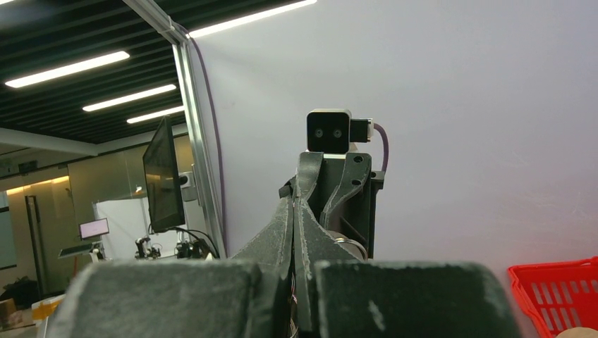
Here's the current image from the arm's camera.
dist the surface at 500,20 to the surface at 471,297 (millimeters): 809
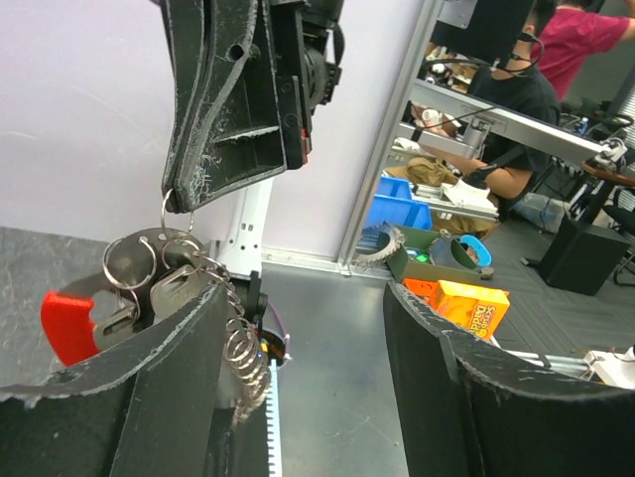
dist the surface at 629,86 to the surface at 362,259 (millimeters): 4480
